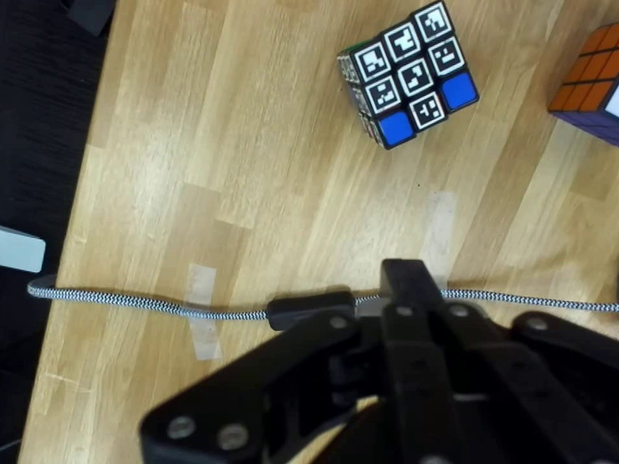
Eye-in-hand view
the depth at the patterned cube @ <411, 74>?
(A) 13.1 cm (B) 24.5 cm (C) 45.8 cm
B
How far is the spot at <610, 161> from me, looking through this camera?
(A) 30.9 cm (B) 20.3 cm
A
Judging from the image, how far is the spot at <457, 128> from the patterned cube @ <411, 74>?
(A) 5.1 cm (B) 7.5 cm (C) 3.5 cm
B
